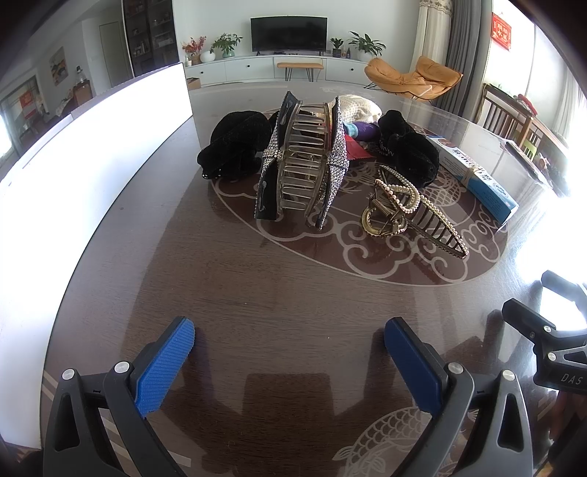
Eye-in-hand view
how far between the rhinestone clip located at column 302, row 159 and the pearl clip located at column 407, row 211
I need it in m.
Measured point to point, the rhinestone clip located at column 302, row 159 and the pearl clip located at column 407, row 211 are 0.074 m apart.
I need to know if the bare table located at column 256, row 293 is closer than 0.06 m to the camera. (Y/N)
N
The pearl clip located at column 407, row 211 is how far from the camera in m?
From the viewpoint of this photo, the pearl clip located at column 407, row 211 is 0.125 m away.
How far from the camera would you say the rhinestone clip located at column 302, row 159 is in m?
The z-distance from the camera to the rhinestone clip located at column 302, row 159 is 0.133 m.
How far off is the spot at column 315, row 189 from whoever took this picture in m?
From the viewpoint of this photo, the spot at column 315, row 189 is 0.131 m away.
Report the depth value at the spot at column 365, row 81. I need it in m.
The range from the camera to the spot at column 365, row 81 is 1.941 m.
